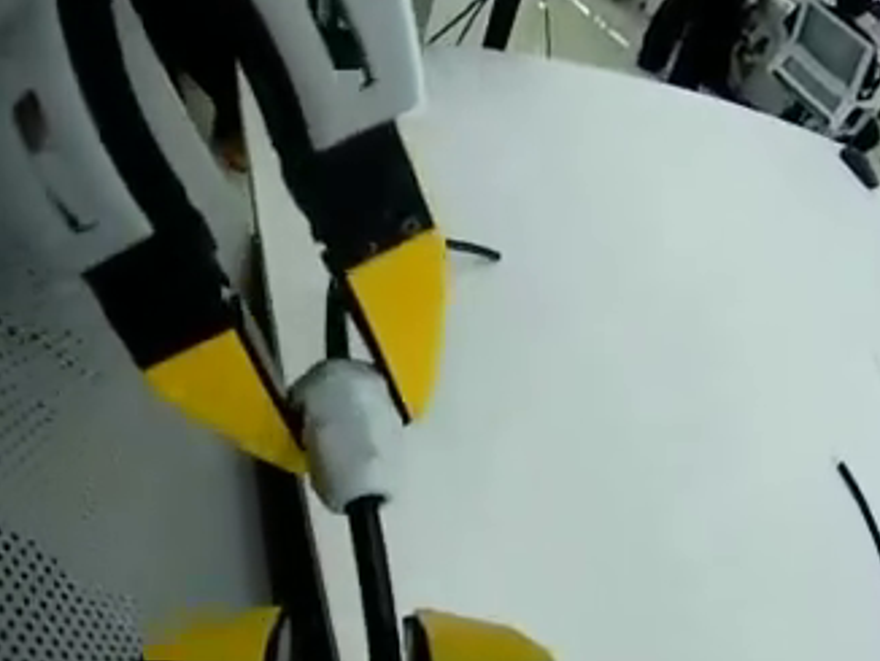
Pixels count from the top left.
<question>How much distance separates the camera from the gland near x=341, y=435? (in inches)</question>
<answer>4.1 inches</answer>
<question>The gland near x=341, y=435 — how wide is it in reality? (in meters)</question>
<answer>0.019 meters</answer>
